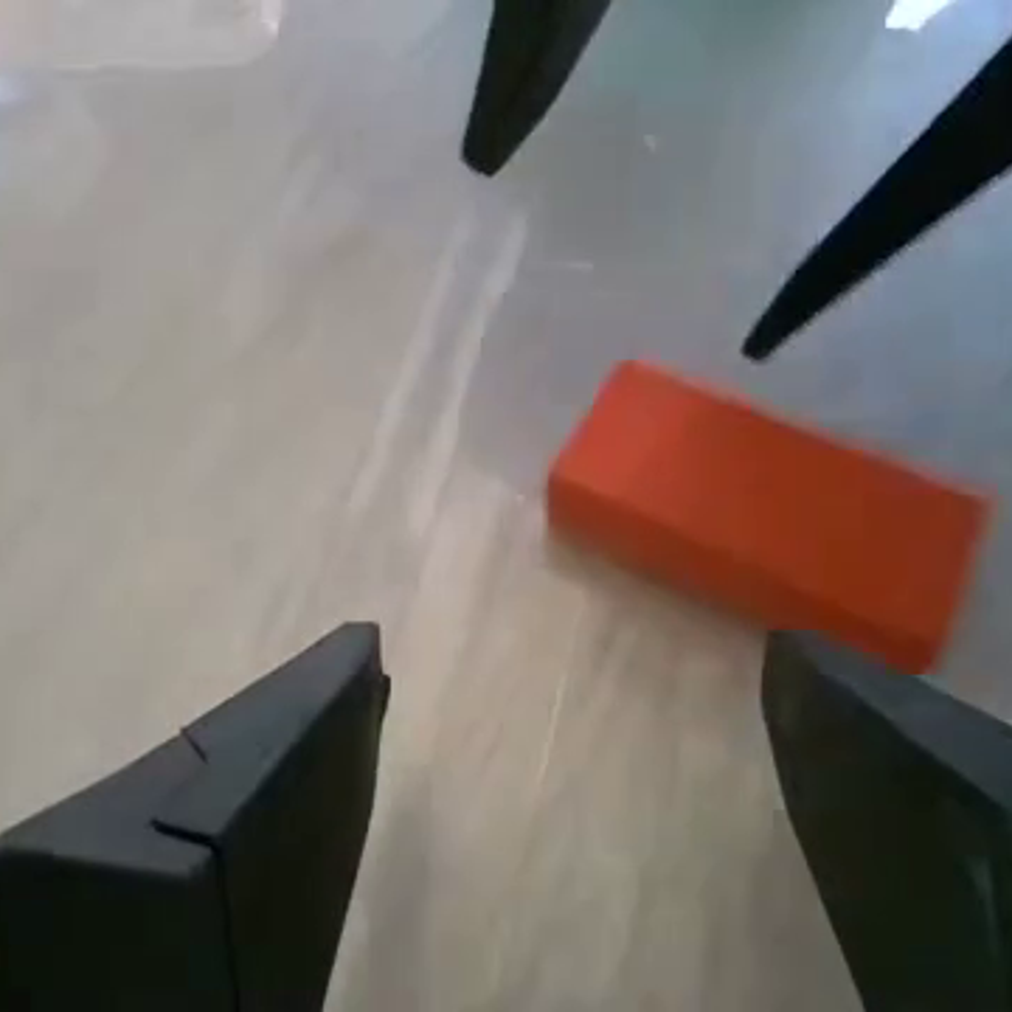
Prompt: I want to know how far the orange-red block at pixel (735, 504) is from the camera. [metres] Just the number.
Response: 0.137

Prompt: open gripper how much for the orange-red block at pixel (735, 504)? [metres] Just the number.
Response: 0.031

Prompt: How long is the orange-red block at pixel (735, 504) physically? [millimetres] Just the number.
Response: 60

